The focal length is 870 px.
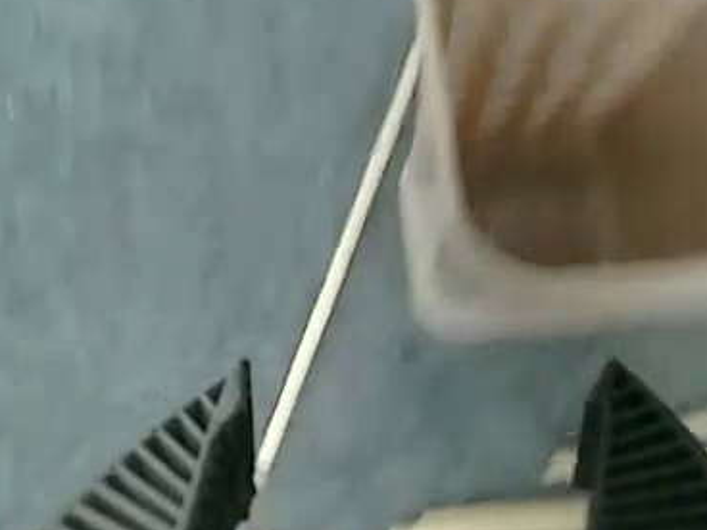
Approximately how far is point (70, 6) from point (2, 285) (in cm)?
10.7

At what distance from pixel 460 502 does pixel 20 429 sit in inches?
6.11

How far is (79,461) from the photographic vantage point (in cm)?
30.1

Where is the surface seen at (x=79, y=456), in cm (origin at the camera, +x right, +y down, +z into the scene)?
(-9.5, 6.7, 30.1)

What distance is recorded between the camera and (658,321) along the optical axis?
0.976 feet

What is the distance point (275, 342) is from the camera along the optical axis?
0.304 metres

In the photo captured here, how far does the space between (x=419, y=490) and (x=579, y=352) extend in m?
0.072

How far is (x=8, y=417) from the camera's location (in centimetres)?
30.4

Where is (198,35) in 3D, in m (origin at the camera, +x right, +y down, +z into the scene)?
(-0.057, -0.085, 0.323)

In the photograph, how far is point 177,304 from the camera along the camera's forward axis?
1.009ft

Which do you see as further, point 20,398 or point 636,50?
point 20,398

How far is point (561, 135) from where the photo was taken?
293 millimetres

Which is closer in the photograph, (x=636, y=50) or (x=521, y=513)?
(x=636, y=50)

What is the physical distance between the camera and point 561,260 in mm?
301

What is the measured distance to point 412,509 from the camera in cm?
29.2

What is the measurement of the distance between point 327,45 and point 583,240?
0.383 feet

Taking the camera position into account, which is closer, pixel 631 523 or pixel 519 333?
pixel 631 523
